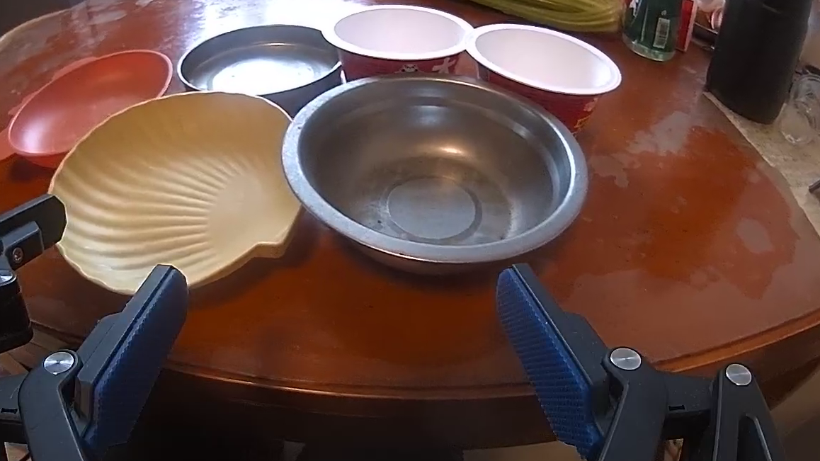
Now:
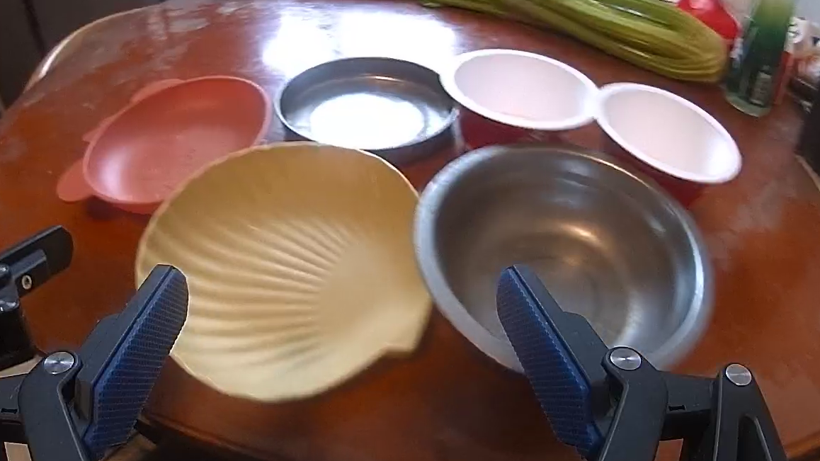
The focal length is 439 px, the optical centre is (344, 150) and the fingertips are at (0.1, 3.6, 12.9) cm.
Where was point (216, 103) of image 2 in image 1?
[126, 74]
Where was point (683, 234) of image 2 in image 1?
[552, 133]
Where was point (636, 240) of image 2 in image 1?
[511, 152]
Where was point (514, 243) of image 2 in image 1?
[393, 167]
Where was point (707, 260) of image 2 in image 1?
[583, 159]
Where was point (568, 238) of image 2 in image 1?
[446, 159]
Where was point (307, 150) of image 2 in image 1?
[197, 97]
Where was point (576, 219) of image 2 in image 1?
[451, 140]
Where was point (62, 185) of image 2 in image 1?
out of view
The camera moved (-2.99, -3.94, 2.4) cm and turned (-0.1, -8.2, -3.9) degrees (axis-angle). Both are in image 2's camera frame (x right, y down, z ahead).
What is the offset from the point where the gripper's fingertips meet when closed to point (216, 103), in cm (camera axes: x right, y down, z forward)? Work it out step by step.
Match in image 1: (126, 74)
Lens distortion: too large to triangulate
Estimated depth ≈ 34.3 cm
Right of the camera ≈ -10.4 cm
Down from the camera ≈ -3.9 cm
Offset = (right, down, depth) − fingertips = (-10.4, -3.9, 34.3) − (0.1, 3.6, 12.9) = (-10.5, -7.5, 21.4) cm
Would closing now pinch that exact spot? no
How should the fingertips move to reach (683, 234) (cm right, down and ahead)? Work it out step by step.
Match in image 1: (552, 133)
Lens distortion: too large to triangulate
Estimated depth ≈ 16.7 cm
Right of the camera ≈ 16.9 cm
Down from the camera ≈ 4.2 cm
Offset = (right, down, depth) − fingertips = (16.9, 4.2, 16.7) − (0.1, 3.6, 12.9) = (16.8, 0.6, 3.8) cm
Would closing now pinch that exact spot? no
